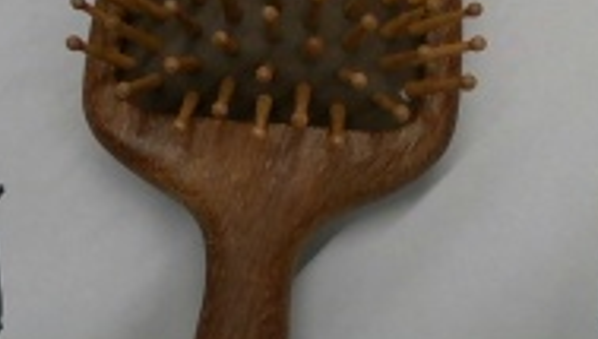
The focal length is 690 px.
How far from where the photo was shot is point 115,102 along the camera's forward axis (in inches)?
5.65

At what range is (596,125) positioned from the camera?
165mm

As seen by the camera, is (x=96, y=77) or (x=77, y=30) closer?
(x=96, y=77)

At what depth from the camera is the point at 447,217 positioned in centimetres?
15.7

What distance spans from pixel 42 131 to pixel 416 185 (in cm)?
8.8

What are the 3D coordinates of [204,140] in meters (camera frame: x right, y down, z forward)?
(-0.020, -0.006, 0.143)

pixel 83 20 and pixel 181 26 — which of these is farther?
pixel 83 20

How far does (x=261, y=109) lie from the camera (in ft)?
0.461

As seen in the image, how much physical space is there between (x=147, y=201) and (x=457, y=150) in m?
0.072

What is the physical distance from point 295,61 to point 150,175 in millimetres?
39

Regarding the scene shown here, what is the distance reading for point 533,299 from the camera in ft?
0.498

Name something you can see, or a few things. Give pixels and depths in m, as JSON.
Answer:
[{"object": "wooden hairbrush", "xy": [276, 14], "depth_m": 0.136}]

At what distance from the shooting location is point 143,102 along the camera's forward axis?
0.143 metres

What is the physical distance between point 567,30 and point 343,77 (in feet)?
0.220

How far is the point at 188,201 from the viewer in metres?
0.141

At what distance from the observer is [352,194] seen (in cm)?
14.3

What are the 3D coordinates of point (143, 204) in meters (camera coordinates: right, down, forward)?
(-0.035, 0.008, 0.153)
